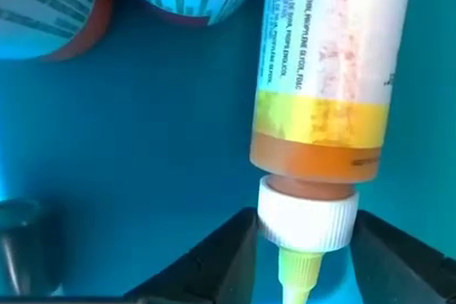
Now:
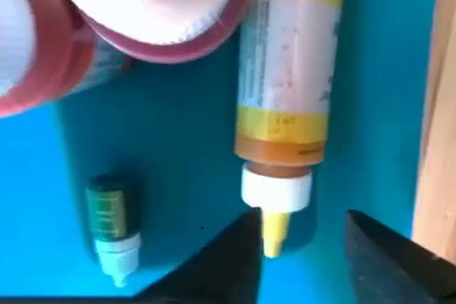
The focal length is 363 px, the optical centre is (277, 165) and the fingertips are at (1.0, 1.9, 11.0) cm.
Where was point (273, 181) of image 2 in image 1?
[308, 205]
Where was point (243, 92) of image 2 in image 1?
[269, 68]
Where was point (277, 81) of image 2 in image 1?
[329, 49]
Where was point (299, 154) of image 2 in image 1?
[353, 164]
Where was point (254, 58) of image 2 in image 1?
[291, 16]
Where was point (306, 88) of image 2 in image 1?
[373, 63]
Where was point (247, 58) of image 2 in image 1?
[279, 17]
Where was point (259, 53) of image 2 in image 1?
[301, 6]
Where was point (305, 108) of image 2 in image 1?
[369, 94]
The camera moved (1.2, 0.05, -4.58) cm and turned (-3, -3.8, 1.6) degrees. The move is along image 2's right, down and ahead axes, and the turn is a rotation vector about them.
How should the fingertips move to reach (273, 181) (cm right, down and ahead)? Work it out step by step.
Same point in image 1: (308, 205)
Lens distortion: small
Without the rotation = (308, 205) rotated by (3, 3.8, -1.6) degrees = (333, 185)
Shift in x = 333 − 273 = 60 px
Pixels from centre = 333 − 277 = 56 px
Depth = (focal length × move right − pixels from centre × move ahead) ÷ shift = (363 × 1.2 − 56 × (-4.58)) ÷ 60 = (435.6 − (-256.48)) ÷ 60 = 692.08 ÷ 60 = 11.5 cm
Right of the camera = (x − centre x) × depth ÷ focal length = (273 − 277) × 11.5 ÷ 363 = -0.1 cm
Down from the camera = (y − centre y) × depth ÷ focal length = (181 − 165) × 11.5 ÷ 363 = 0.5 cm
Offset = (right, down, depth) − fingertips = (-0.1, 0.5, 11.5) − (1.0, 1.9, 11.0) = (-1.1, -1.4, 0.5) cm
Between the fingers? maybe
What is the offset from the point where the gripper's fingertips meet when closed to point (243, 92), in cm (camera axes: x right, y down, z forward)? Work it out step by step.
Same point in image 1: (269, 68)
Lens distortion: small
Without the rotation = (269, 68) rotated by (3, 3.8, -1.6) degrees = (290, 47)
Shift in x = 290 − 243 = 47 px
Pixels from centre = 290 − 277 = 13 px
Depth = (focal length × move right − pixels from centre × move ahead) ÷ shift = (363 × 1.2 − 13 × (-4.58)) ÷ 47 = (435.6 − (-59.54)) ÷ 47 = 495.14 ÷ 47 = 10.5 cm
Right of the camera = (x − centre x) × depth ÷ focal length = (243 − 277) × 10.5 ÷ 363 = -1.0 cm
Down from the camera = (y − centre y) × depth ÷ focal length = (92 − 165) × 10.5 ÷ 363 = -2.1 cm
Offset = (right, down, depth) − fingertips = (-1.0, -2.1, 10.5) − (1.0, 1.9, 11.0) = (-2.0, -4.0, -0.5) cm
Between the fingers? no
